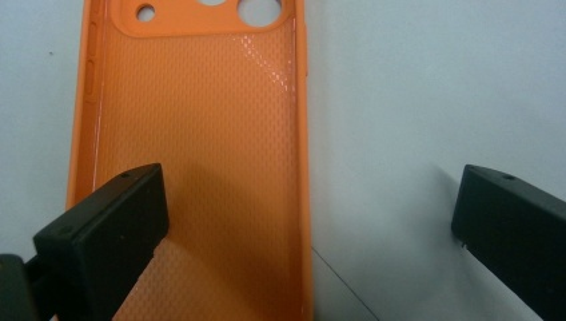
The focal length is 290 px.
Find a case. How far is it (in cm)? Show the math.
Position in the image: (199, 141)
Edge pixels: (71, 160), (306, 160)
Apparent size = 306 − 71 = 235 px
Physical size ≈ 7.6 cm
Distance = focal length × physical size ÷ apparent size = 290 × 7.6 ÷ 235 = 9.4 cm
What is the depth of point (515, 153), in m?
0.098
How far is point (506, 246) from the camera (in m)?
0.067
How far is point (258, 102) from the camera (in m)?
0.103
